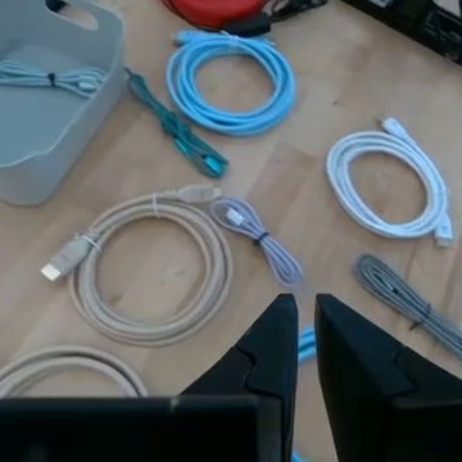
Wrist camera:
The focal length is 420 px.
**Question:** If the camera pans steadily, which direction, right or left, keeps the grey bin near column 0, row 136 in view the longest?
1: right
2: left
**Answer:** 2: left

**Question:** If the grey bin near column 0, row 136 were knocked straight sideways toward the farther of the photo's left and right edges, which edge would it head for, right or left?
1: left
2: right
**Answer:** 2: right

